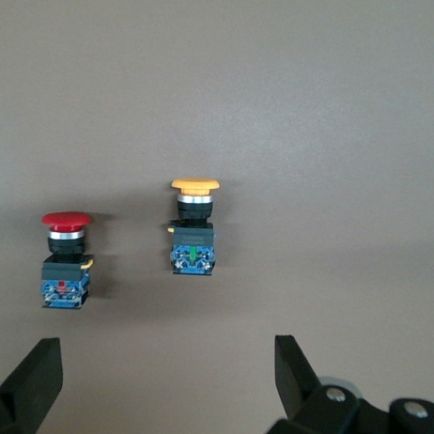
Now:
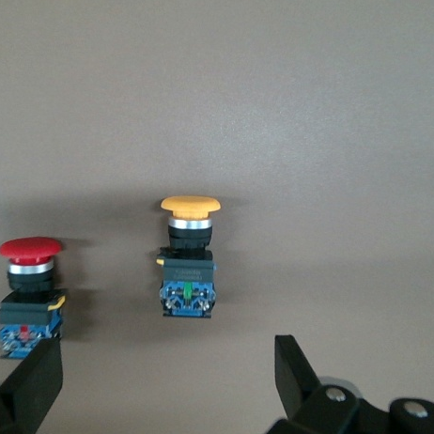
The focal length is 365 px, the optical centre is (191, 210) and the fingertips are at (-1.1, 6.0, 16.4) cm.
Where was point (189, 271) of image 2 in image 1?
[194, 237]
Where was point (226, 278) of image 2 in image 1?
[226, 245]
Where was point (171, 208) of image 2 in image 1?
[179, 186]
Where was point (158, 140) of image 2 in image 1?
[168, 132]
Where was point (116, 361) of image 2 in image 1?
[134, 314]
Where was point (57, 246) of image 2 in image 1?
[87, 218]
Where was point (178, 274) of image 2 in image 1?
[185, 240]
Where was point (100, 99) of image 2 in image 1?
[120, 99]
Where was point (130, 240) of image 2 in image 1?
[145, 214]
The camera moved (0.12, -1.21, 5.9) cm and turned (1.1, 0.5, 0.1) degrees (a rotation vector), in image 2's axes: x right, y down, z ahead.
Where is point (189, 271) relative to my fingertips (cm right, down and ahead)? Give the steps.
Same point in image 1: (194, 237)
Lens distortion: small
With the camera's turn undone = (194, 237) rotated by (-1.1, -0.5, -0.1) degrees = (191, 244)
Disparity in y = 244 − 271 = -27 px
Pixels from centre = 244 − 210 = 34 px
Depth = (focal length × move down − pixels from centre × move ahead) ÷ disparity = (365 × (-1.21) − 34 × 5.9) ÷ (-27) = (-441.65 − 200.6) ÷ (-27) = -642.25 ÷ (-27) = 23.8 cm
Right of the camera = (x − centre x) × depth ÷ focal length = (189 − 191) × 23.8 ÷ 365 = -0.1 cm
Down from the camera = (y − centre y) × depth ÷ focal length = (271 − 210) × 23.8 ÷ 365 = 4.0 cm
From the fingertips = (right, down, depth) − fingertips = (-0.1, 4.0, 23.8) − (-1.1, 6.0, 16.4) = (1.0, -2.0, 7.4) cm
Between the fingers? no
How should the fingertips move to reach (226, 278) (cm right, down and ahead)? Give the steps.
Same point in image 1: (226, 245)
Lens distortion: small
With the camera's turn undone = (226, 245) rotated by (-1.1, -0.5, -0.1) degrees = (223, 252)
Disparity in y = 252 − 278 = -26 px
Pixels from centre = 252 − 210 = 42 px
Depth = (focal length × move down − pixels from centre × move ahead) ÷ disparity = (365 × (-1.21) − 42 × 5.9) ÷ (-26) = (-441.65 − 247.8) ÷ (-26) = -689.45 ÷ (-26) = 26.5 cm
Right of the camera = (x − centre x) × depth ÷ focal length = (226 − 191) × 26.5 ÷ 365 = 2.5 cm
Down from the camera = (y − centre y) × depth ÷ focal length = (278 − 210) × 26.5 ÷ 365 = 4.9 cm
From the fingertips = (right, down, depth) − fingertips = (2.5, 4.9, 26.5) − (-1.1, 6.0, 16.4) = (3.6, -1.1, 10.1) cm
Between the fingers? no
